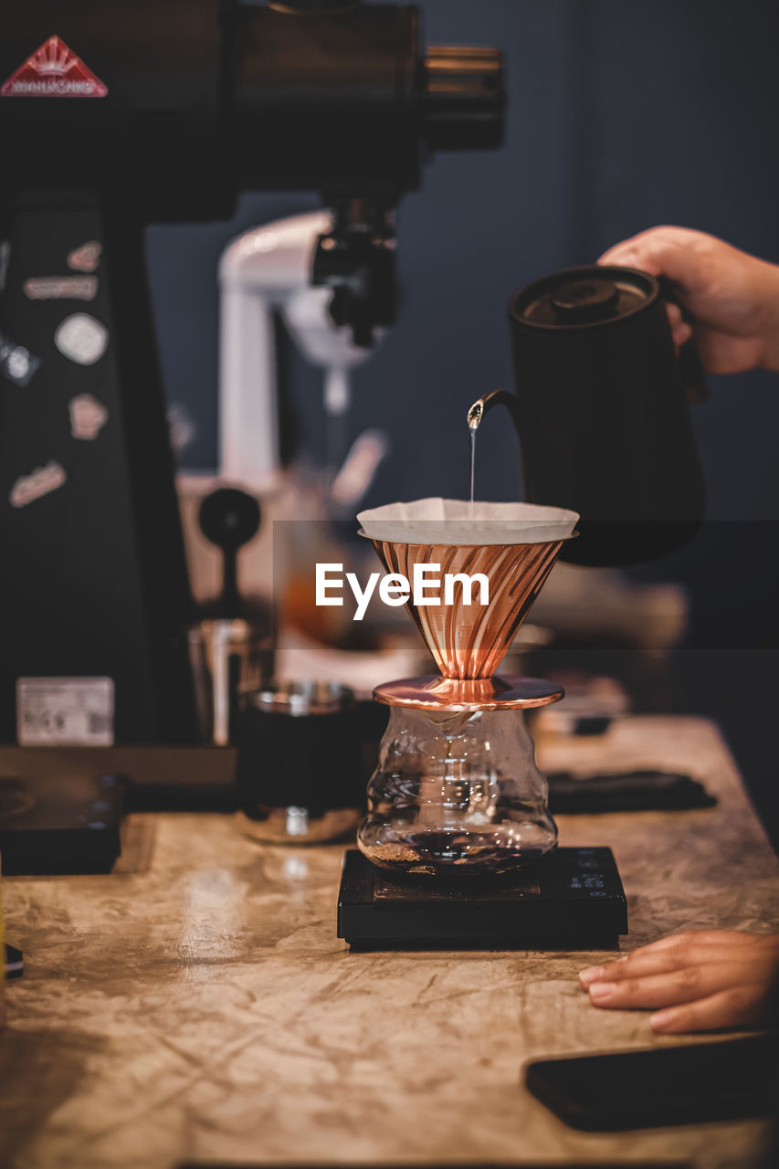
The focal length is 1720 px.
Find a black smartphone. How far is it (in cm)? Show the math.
Location: (661, 1085)
Edges: (532, 1092), (775, 1076)
Span in pixels = √((775 − 532)² + (1092 − 1076)²) = 244 px
Actual span ≈ 10.8 cm
Distance from the camera = focal length × actual span ÷ span in pixels = 1720 × 10.8 ÷ 244 = 76.1 cm
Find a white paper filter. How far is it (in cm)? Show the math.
Location: (467, 522)
Edges: (357, 518), (574, 522)
Span in pixels = √((574 − 357)² + (522 − 518)²) = 217 px
Actual span ≈ 11.8 cm
Distance from the camera = focal length × actual span ÷ span in pixels = 1720 × 11.8 ÷ 217 = 93.5 cm
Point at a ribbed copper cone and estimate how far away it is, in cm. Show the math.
Location: (473, 622)
Edges: (415, 622), (557, 556)
Span in pixels = √((557 − 415)² + (622 − 556)²) = 157 px
Actual span ≈ 8.5 cm
Distance from the camera = focal length × actual span ÷ span in pixels = 1720 × 8.5 ÷ 157 = 93.1 cm
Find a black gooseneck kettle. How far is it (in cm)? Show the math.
Location: (607, 413)
Edges: (574, 268), (640, 560)
Span in pixels = √((640 − 574)² + (560 − 268)²) = 299 px
Actual span ≈ 17.9 cm
Distance from the camera = focal length × actual span ÷ span in pixels = 1720 × 17.9 ÷ 299 = 103.0 cm
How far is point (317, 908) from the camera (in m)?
0.971
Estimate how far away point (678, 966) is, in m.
0.853
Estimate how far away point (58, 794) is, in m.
1.079
